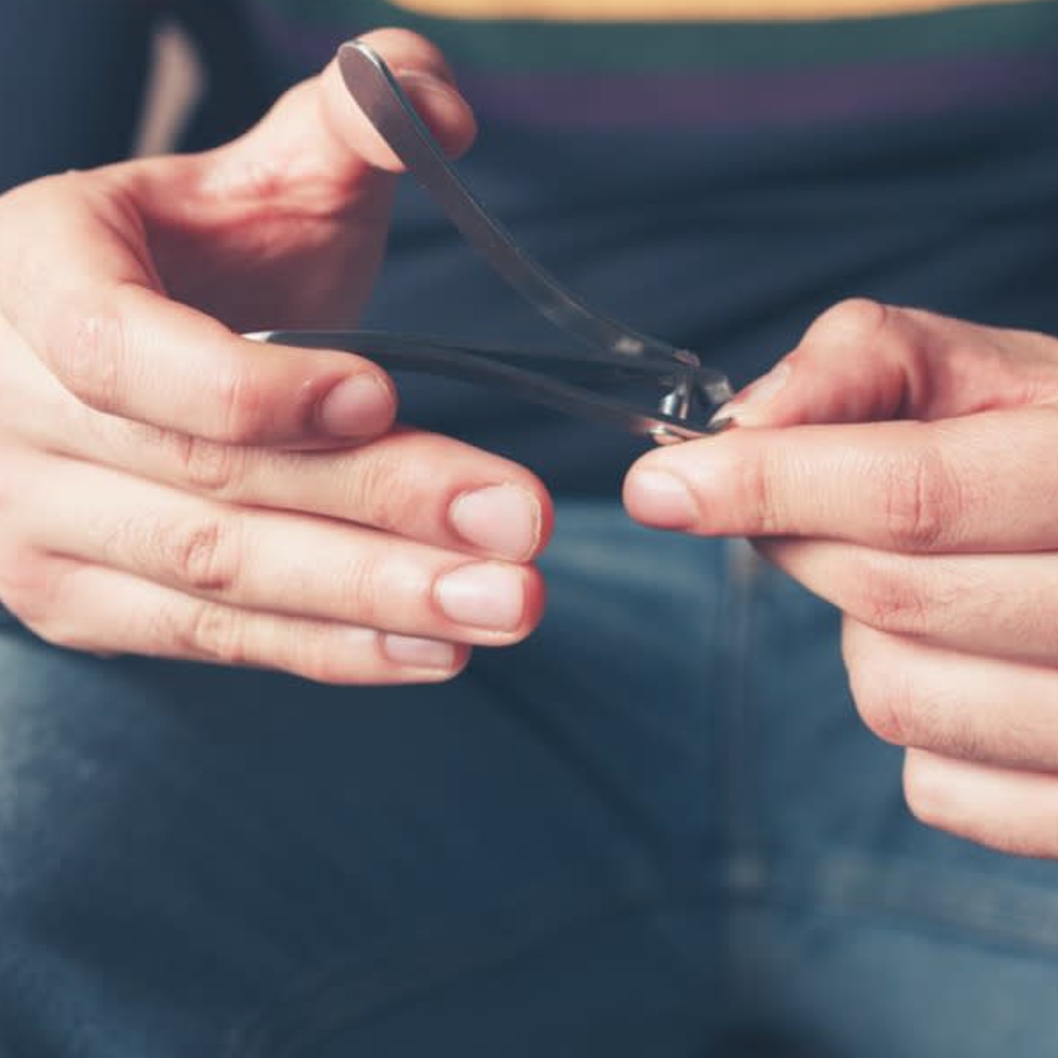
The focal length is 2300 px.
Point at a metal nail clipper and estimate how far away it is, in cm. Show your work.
Position in the image: (541, 377)
Edge pixels: (340, 72), (690, 438)
Size in pixels = sqrt((690 - 340)^2 + (438 - 72)^2) = 506 px
Physical size ≈ 8.0 cm
Distance from the camera = focal length * physical size / size in pixels = 2300 * 8.0 / 506 = 36.4 cm
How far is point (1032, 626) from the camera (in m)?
0.335
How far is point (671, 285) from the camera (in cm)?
46.2
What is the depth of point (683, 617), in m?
0.453
